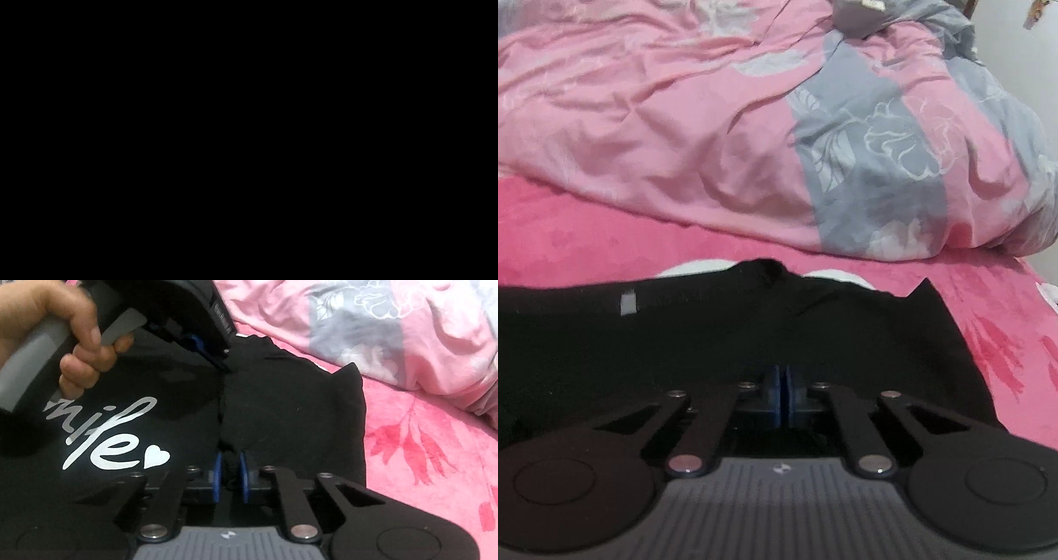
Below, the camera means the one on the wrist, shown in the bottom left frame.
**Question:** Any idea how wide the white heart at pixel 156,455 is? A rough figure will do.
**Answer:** about 16 mm

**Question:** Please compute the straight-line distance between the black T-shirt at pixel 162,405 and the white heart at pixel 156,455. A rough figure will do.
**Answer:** about 54 mm

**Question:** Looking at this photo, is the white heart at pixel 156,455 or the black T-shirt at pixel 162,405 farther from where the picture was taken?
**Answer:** the black T-shirt

